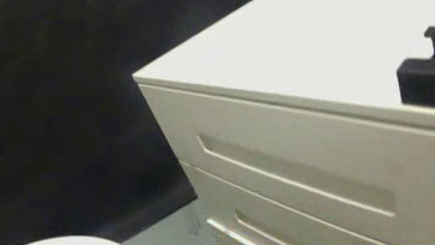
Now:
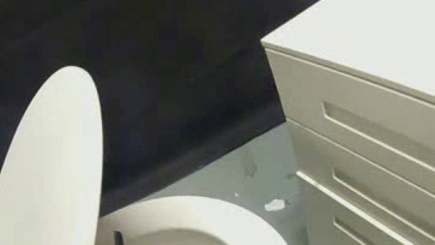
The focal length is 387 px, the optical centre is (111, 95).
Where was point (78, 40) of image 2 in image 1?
[3, 101]
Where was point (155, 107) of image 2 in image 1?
[87, 167]
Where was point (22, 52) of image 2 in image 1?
out of view
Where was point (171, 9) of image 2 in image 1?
[95, 66]
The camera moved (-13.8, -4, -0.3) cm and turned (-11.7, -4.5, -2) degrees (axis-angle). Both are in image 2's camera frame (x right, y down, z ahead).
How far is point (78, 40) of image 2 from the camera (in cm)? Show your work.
Match in image 1: (3, 101)
Lens distortion: too large to triangulate
Estimated depth ≈ 115.5 cm
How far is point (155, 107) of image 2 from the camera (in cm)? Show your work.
Match in image 1: (87, 167)
Lens distortion: too large to triangulate
Estimated depth ≈ 138.0 cm
